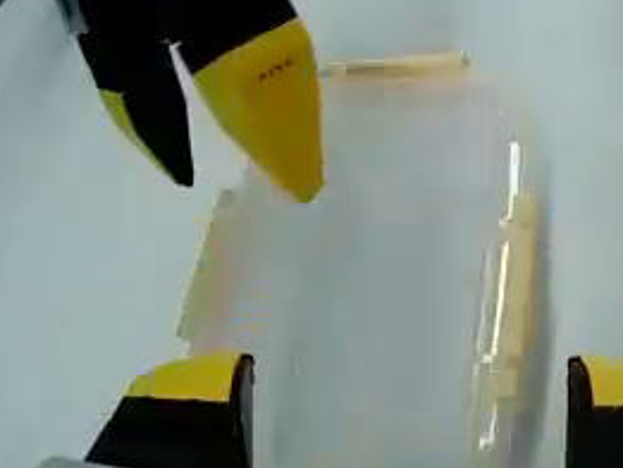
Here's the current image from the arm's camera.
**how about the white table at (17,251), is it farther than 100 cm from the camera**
Nope

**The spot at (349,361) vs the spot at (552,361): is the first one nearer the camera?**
Nope

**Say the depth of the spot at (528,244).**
20.7 cm

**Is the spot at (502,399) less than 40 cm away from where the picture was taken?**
Yep

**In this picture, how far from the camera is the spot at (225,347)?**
25.9 cm

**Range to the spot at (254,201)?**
29.1 cm

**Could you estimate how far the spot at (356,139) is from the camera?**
27.6 cm

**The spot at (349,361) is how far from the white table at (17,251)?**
33.0 cm

